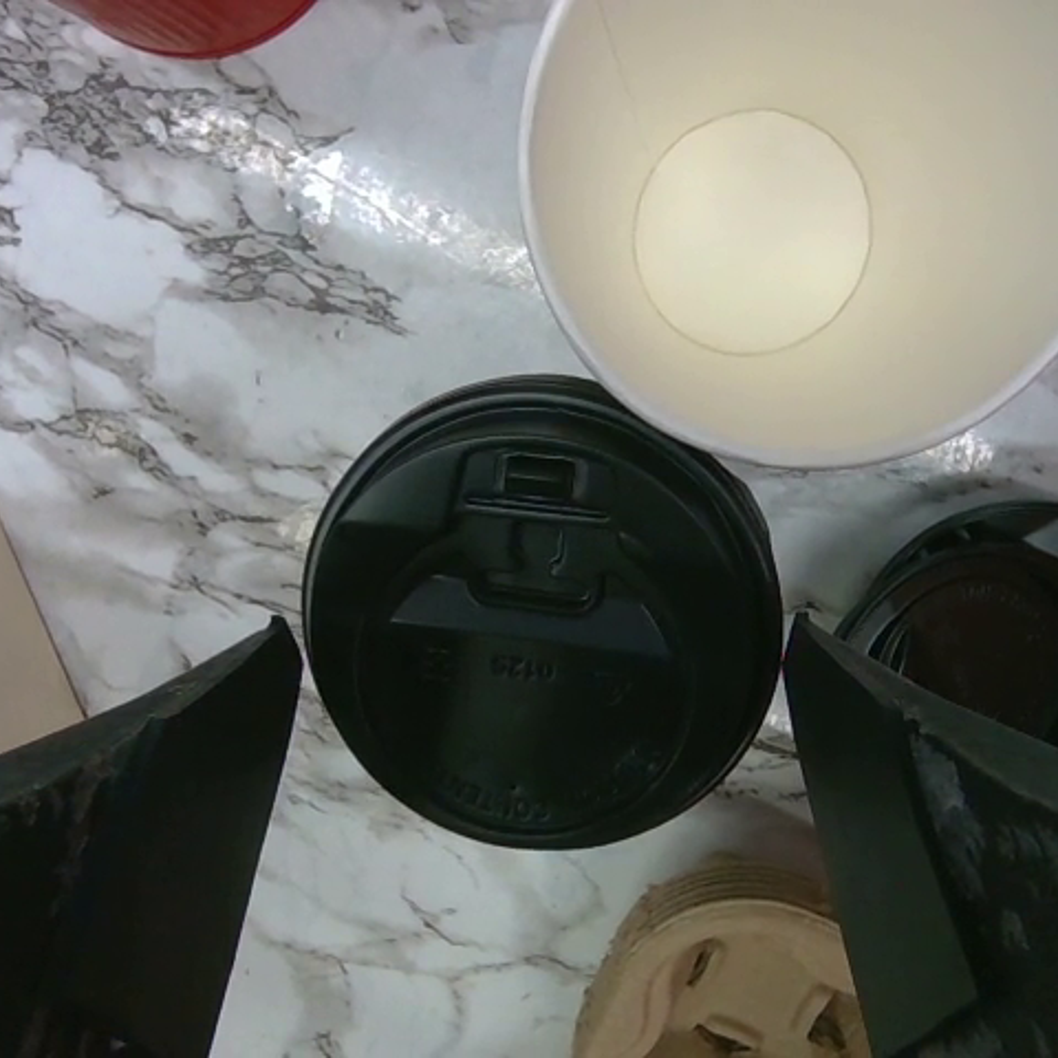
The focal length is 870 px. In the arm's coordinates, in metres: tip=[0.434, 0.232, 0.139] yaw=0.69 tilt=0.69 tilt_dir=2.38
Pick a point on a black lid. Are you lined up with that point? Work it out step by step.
Black lid: pixel (543, 611)
Spot straight below the gripper: (539, 647)
Gap right in the image ≈ 0.002 m
Gap up in the image ≈ 0.007 m
Image right, in the arm's axes = (cos(yaw), sin(yaw)) = (cos(0.69), sin(0.69)) = (0.771, 0.637)
Image up, in the arm's axes = (-sin(yaw), cos(yaw)) = (-0.637, 0.771)
Move = gap right * image right + gap up * image up = 0.002 * (0.771, 0.637) + 0.007 * (-0.637, 0.771) = (-0.003, 0.007) m
Goal = tip + move = (0.434, 0.232) + (-0.003, 0.007) = (0.431, 0.239) m
Length of the move = sqrt((-0.003)^2 + 0.007^2) = 0.008 m
Lined up (within 0.02 m)? 0.008 < 0.02, so yes
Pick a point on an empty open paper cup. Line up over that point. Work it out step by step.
Empty open paper cup: pixel (834, 221)
Spot straight below the gripper: (539, 647)
Gap right in the image ≈ 0.064 m
Gap up in the image ≈ 0.084 m
Image right, in the arm's axes = (cos(yaw), sin(yaw)) = (cos(0.69), sin(0.69)) = (0.771, 0.637)
Image up, in the arm's axes = (-sin(yaw), cos(yaw)) = (-0.637, 0.771)
Move = gap right * image right + gap up * image up = 0.064 * (0.771, 0.637) + 0.084 * (-0.637, 0.771) = (-0.004, 0.106) m
Goal = tip + move = (0.434, 0.232) + (-0.004, 0.106) = (0.430, 0.338) m
Length of the move = sqrt((-0.004)^2 + 0.106^2) = 0.106 m
Lined up already (within 0.02 m)? 0.106 >= 0.02, so no
